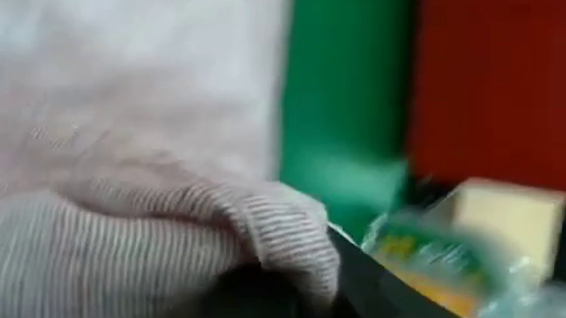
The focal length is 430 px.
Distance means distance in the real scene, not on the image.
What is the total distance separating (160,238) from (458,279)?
36.8 centimetres

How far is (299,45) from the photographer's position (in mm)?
341

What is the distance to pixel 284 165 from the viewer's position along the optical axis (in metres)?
0.345

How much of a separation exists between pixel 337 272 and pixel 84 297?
0.051 m

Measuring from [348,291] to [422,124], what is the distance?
412 millimetres

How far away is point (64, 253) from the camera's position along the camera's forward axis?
0.087 metres

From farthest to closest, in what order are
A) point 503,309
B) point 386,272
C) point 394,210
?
1. point 394,210
2. point 503,309
3. point 386,272

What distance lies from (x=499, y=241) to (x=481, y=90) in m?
0.142

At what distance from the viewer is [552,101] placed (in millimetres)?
368

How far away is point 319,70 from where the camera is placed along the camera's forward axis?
0.362 metres

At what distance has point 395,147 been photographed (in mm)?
472

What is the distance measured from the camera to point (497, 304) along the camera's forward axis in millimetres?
361

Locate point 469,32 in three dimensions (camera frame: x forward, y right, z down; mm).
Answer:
(415, 174, -118)

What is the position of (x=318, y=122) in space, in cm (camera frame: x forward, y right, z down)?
(37.1, 3.0, -3.1)

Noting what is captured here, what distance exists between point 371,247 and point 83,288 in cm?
39.4

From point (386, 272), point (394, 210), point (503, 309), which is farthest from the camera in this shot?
point (394, 210)

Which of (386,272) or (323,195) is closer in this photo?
(386,272)

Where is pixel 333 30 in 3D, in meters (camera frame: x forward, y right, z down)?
(0.370, 0.042, -0.108)

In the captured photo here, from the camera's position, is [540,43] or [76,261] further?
[540,43]

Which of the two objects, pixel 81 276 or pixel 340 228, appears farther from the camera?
pixel 340 228

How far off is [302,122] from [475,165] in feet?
0.606

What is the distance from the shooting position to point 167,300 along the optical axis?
0.269 feet

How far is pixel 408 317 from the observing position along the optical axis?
0.062 m
